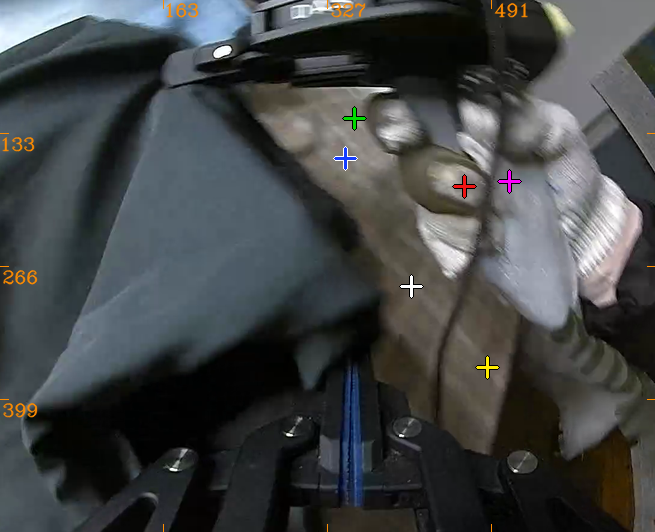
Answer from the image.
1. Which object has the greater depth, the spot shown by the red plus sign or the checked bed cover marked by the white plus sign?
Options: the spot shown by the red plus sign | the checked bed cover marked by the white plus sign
the checked bed cover marked by the white plus sign
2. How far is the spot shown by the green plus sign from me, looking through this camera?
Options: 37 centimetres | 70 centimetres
37 centimetres
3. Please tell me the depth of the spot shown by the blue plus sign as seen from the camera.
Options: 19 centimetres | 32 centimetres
32 centimetres
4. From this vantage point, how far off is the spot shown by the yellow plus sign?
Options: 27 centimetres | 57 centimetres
27 centimetres
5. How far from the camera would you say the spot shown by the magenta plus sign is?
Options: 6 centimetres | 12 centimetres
12 centimetres
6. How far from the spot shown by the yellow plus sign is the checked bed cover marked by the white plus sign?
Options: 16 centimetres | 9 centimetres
9 centimetres
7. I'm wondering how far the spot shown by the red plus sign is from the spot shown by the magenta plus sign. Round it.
2 centimetres
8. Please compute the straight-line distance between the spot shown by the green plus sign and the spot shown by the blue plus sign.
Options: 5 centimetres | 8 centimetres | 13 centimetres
8 centimetres
